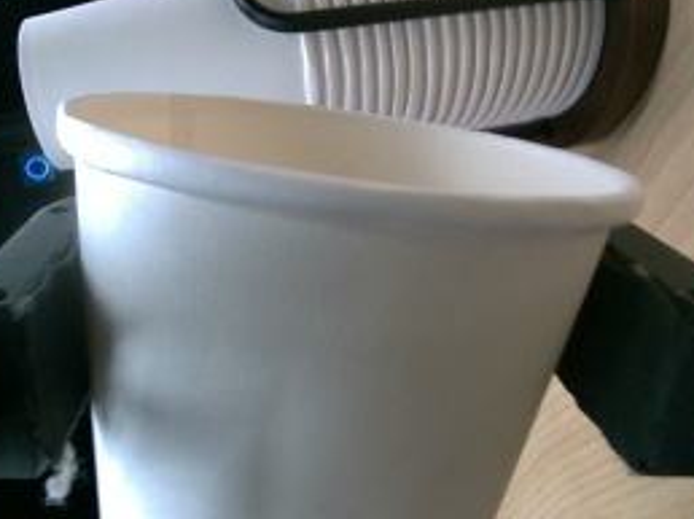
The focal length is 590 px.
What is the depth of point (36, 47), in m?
0.183
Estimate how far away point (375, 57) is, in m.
0.181
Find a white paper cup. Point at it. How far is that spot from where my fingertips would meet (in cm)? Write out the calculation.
Where the fingertips would meet: at (316, 230), depth ≈ 11.2 cm
White paper cup: at (340, 256), depth ≈ 5.3 cm
Forward = object depth − fingertip depth = 5.3 − 11.2 = -5.9 cm
Right of the fingertips ≈ -0.2 cm
Down from the fingertips ≈ -0.1 cm
Straight-line distance = √(forward² + right² + down²) = √((-5.9)² + (-0.2)² + (-0.1)²) = 5.9 cm
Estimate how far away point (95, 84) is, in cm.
18.2
